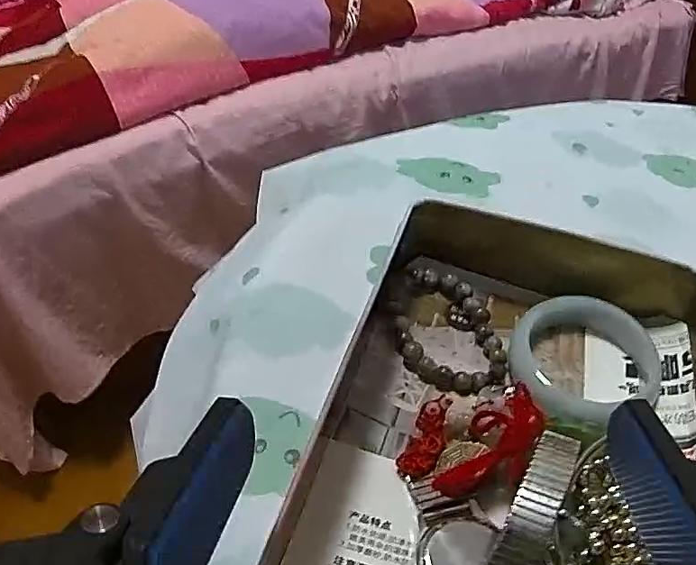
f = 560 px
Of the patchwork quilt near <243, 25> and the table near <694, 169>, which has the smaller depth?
table
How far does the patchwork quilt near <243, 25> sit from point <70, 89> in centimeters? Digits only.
27.8
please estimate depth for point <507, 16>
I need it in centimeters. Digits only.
105.9
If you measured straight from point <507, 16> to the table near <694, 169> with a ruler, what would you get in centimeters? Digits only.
84.8
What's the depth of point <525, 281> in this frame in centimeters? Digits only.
27.1
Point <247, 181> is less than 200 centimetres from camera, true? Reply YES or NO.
YES.
